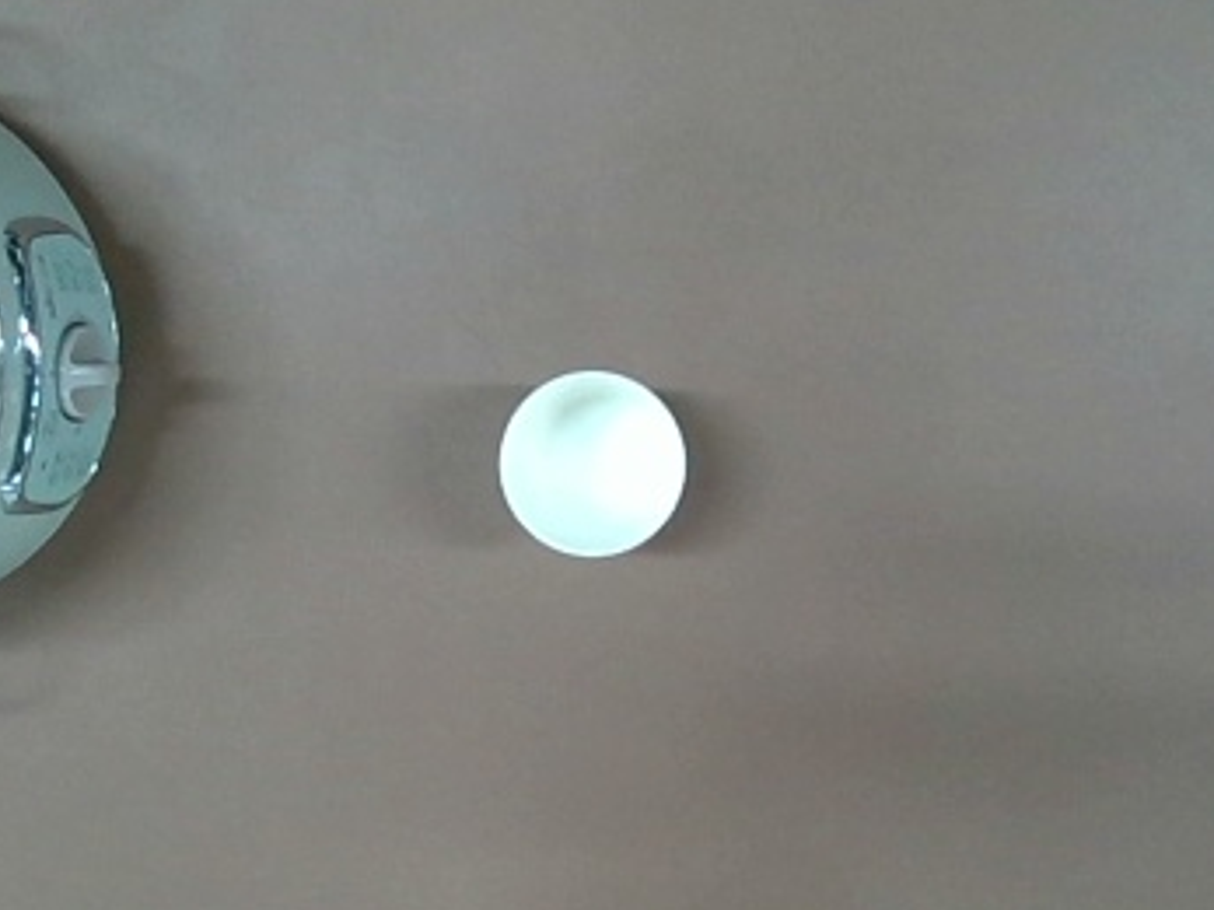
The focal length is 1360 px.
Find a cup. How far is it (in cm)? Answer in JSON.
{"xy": [596, 442], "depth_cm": 57.3}
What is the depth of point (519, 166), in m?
0.630
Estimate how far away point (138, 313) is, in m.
0.642
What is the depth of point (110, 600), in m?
0.663
